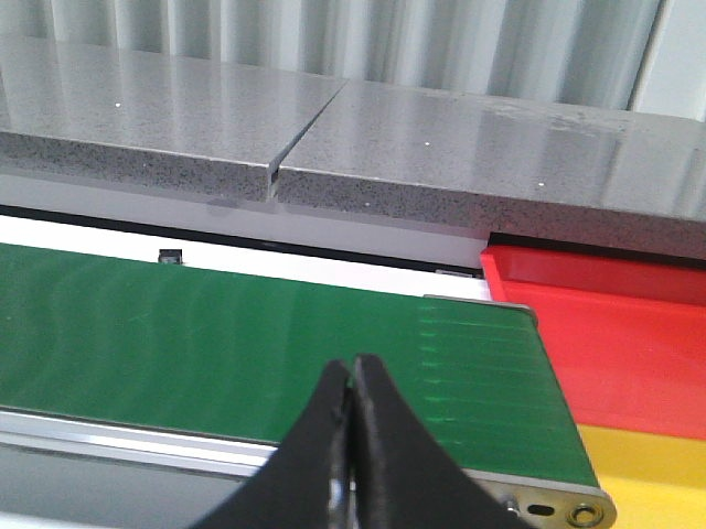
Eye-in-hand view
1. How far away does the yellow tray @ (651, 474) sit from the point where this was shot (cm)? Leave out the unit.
33.5
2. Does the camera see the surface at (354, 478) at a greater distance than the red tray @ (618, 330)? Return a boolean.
False
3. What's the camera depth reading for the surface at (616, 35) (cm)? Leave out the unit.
97.4
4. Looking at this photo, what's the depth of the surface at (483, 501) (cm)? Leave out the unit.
6.5
